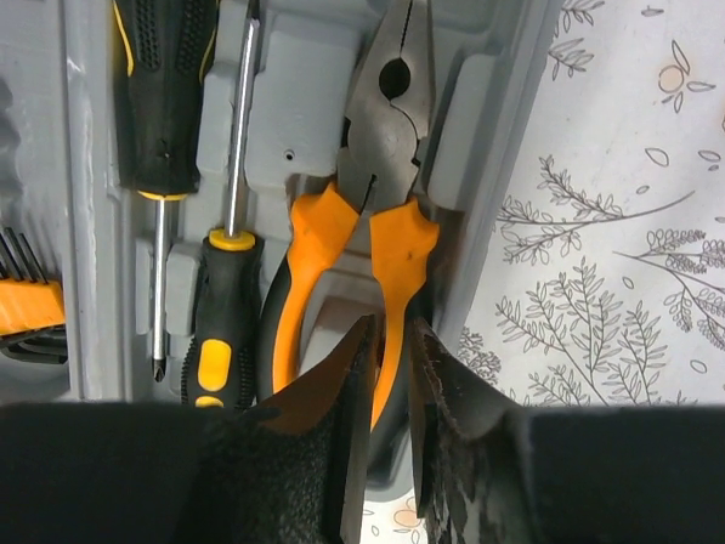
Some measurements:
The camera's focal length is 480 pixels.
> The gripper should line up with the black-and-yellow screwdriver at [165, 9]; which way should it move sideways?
left
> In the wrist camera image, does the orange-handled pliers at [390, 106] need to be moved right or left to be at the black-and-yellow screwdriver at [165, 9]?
left
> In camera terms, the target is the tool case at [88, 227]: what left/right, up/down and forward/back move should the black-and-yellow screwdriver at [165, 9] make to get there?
1.5 inches left; 2.1 inches down; 1.1 inches forward
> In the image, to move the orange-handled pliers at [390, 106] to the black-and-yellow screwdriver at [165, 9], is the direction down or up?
up
